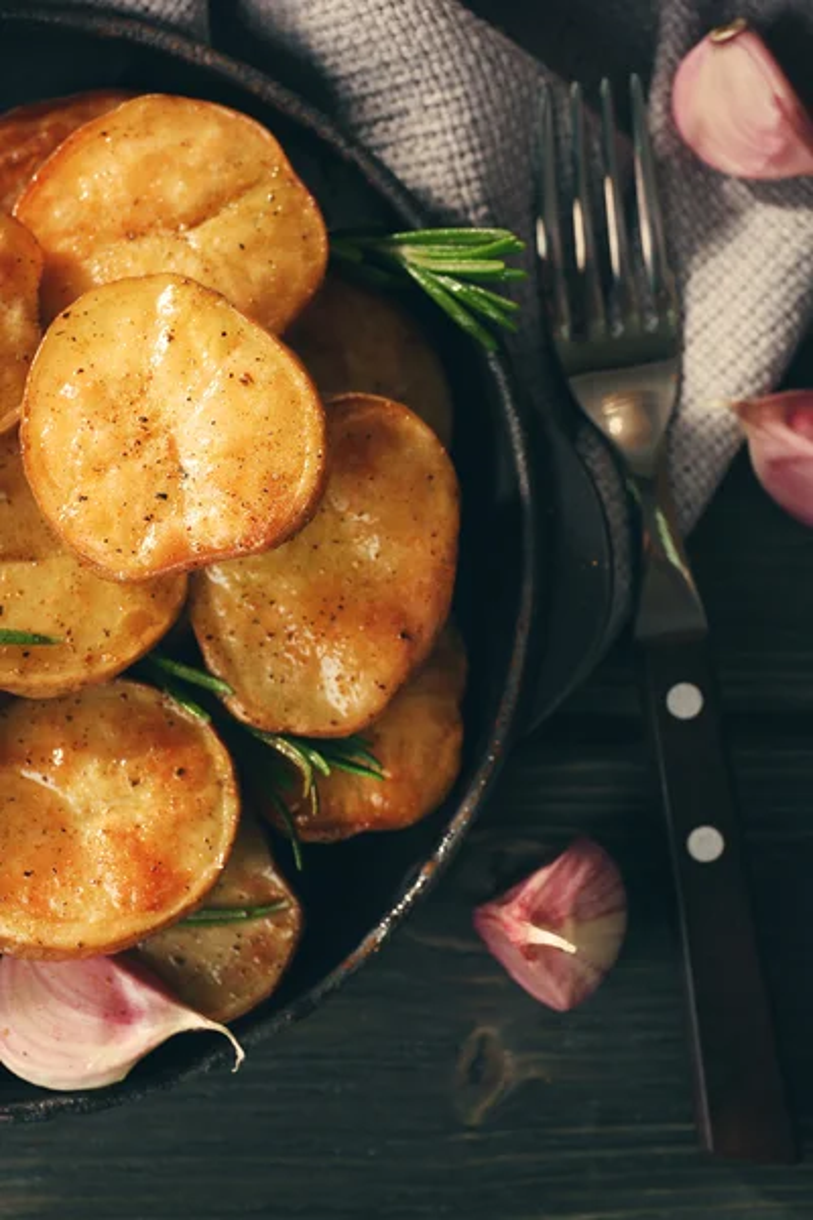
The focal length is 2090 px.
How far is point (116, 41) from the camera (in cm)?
35.4
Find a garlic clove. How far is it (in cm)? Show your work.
Pixel: (559, 926)
Edge pixels: (523, 987), (604, 852)
Size in pixels = sqrt((604 - 523)^2 + (987 - 852)^2) = 157 px
Real size ≈ 3.0 cm
Depth = focal length * real size / size in pixels = 2090 * 3.0 / 157 = 39.9 cm
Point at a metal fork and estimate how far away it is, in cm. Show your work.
Pixel: (667, 606)
Edge pixels: (578, 86), (757, 1160)
Size in pixels = sqrt((757 - 578)^2 + (1160 - 86)^2) = 1089 px
Real size ≈ 20.3 cm
Depth = focal length * real size / size in pixels = 2090 * 20.3 / 1089 = 39.0 cm
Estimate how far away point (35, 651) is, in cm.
33.7
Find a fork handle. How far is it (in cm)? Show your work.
Pixel: (716, 913)
Edge pixels: (671, 641), (753, 1157)
Size in pixels = sqrt((753 - 671)^2 + (1157 - 641)^2) = 522 px
Real size ≈ 9.9 cm
Depth = focal length * real size / size in pixels = 2090 * 9.9 / 522 = 39.6 cm
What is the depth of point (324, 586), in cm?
34.8
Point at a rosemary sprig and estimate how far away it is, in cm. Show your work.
Pixel: (279, 743)
Edge pixels: (145, 657), (385, 777)
Size in pixels = sqrt((385 - 145)^2 + (777 - 657)^2) = 268 px
Real size ≈ 4.5 cm
Depth = focal length * real size / size in pixels = 2090 * 4.5 / 268 = 35.1 cm
